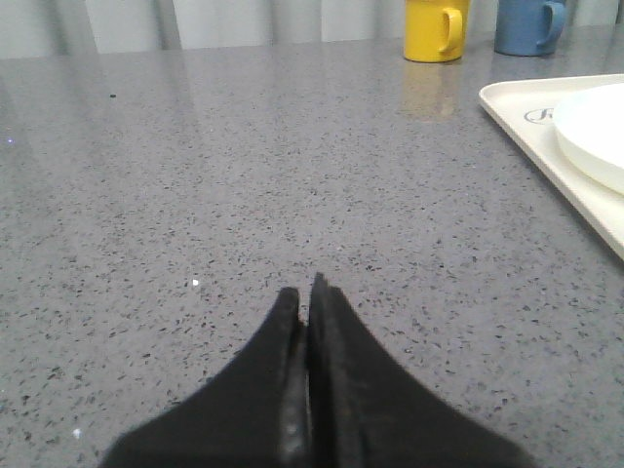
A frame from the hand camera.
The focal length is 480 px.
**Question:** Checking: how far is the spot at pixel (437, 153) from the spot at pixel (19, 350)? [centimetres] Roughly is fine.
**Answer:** 26 centimetres.

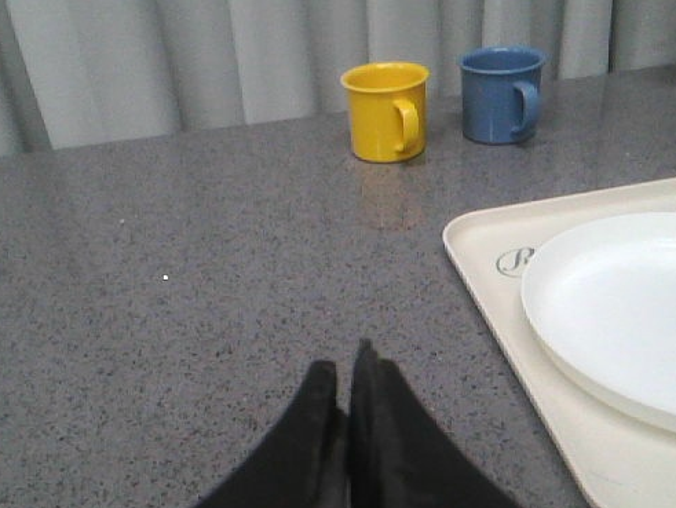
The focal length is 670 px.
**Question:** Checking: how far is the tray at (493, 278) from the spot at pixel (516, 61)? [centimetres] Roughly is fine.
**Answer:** 28 centimetres.

